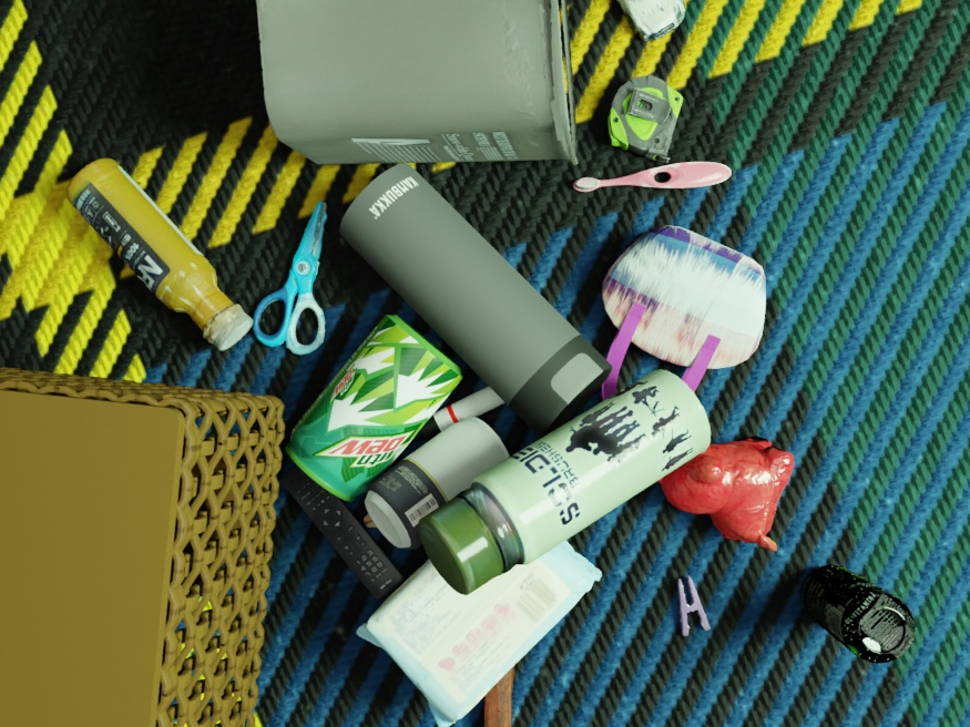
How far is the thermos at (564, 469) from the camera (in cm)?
77.1
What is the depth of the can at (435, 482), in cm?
84.1
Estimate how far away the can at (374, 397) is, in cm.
84.7
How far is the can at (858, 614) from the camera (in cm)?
80.6
